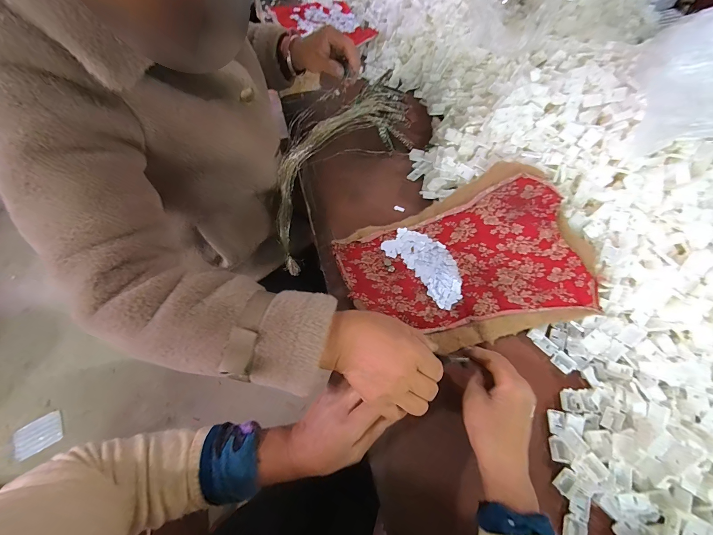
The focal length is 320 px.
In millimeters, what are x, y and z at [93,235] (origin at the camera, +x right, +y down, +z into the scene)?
(-242, -29, 292)

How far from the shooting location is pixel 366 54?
774 millimetres

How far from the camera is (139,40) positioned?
1.226 feet

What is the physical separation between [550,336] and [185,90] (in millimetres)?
579

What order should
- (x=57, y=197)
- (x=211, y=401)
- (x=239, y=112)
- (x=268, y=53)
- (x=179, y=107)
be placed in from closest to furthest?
(x=57, y=197) < (x=179, y=107) < (x=239, y=112) < (x=268, y=53) < (x=211, y=401)

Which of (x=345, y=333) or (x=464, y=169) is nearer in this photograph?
(x=345, y=333)

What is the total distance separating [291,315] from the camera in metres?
0.300

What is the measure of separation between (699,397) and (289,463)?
1.542ft

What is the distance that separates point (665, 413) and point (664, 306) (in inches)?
5.44

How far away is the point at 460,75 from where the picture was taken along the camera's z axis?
0.644 metres

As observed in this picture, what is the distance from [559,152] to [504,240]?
6.17 inches

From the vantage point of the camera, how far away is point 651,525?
1.131ft

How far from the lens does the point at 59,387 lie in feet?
3.521

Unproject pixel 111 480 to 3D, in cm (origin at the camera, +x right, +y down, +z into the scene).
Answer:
(-23.6, 20.5, 30.7)

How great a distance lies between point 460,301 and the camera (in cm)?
46.1

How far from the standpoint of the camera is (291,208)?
1.977 ft

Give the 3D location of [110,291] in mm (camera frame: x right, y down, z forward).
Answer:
(-225, 22, 291)

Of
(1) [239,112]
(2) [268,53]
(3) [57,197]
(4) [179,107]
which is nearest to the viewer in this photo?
(3) [57,197]

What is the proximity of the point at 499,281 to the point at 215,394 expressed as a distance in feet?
3.346

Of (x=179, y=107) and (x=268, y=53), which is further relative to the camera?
(x=268, y=53)

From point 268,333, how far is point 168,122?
27.7 centimetres

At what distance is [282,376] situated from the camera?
29.6 cm

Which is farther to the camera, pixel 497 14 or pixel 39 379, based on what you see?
pixel 39 379
